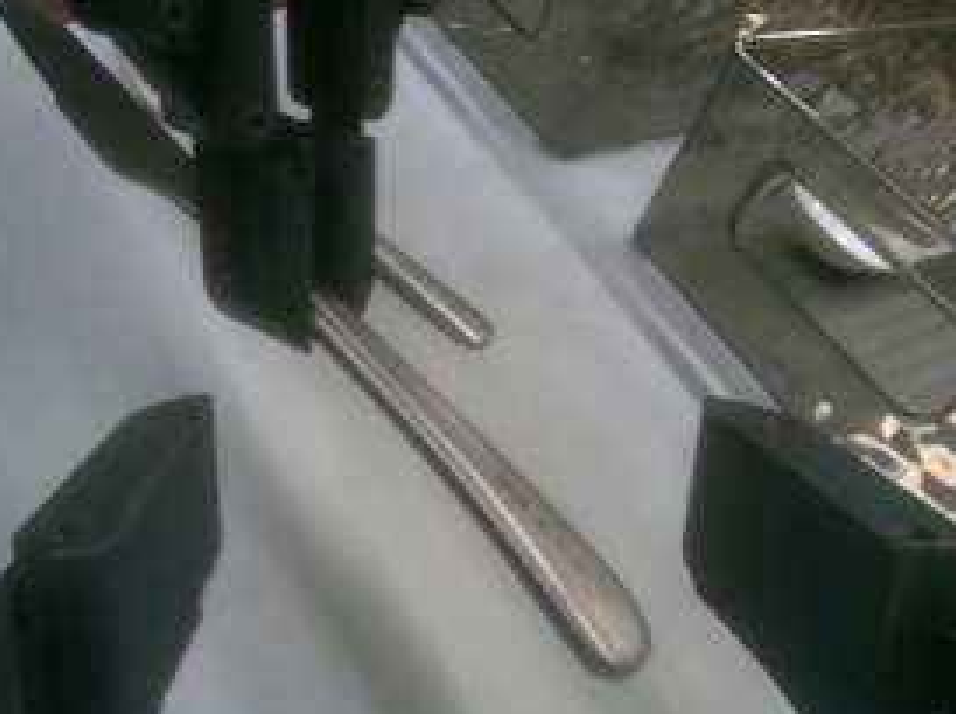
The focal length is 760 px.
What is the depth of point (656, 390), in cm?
24.2
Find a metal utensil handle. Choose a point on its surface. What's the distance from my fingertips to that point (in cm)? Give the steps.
Where the fingertips would meet: pixel (444, 437), depth ≈ 11.2 cm
Metal utensil handle: pixel (590, 596), depth ≈ 13.2 cm
Ahead = object depth - fingertip depth = 13.2 - 11.2 = 2.0 cm
Right of the fingertips ≈ 2.7 cm
Down from the fingertips ≈ 2.9 cm
Distance = √(ahead² + right² + down²) = √(2.0² + 2.7² + 2.9²) = 4.4 cm
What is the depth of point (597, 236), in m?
0.283
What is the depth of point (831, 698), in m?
0.076
